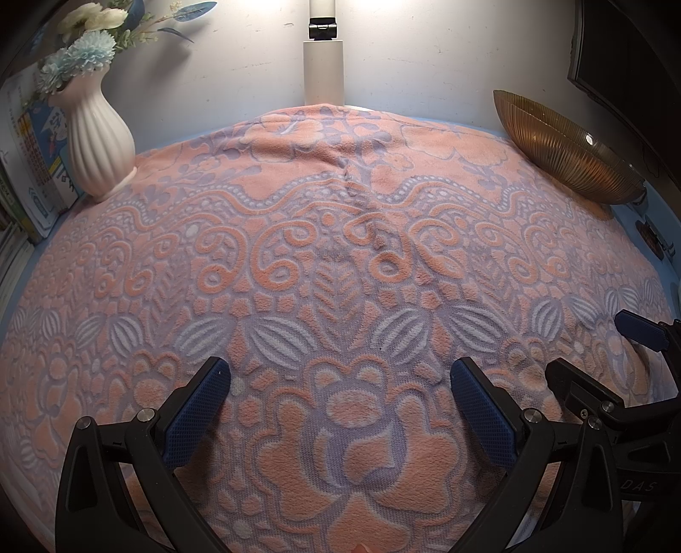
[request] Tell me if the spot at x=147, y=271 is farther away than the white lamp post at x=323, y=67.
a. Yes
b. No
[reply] b. No
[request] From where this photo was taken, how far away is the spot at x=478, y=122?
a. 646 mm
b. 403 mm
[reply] b. 403 mm
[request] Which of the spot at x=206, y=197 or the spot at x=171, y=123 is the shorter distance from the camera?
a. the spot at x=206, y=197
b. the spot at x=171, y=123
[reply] a. the spot at x=206, y=197
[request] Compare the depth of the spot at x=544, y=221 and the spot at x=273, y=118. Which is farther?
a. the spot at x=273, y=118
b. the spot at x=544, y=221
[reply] a. the spot at x=273, y=118
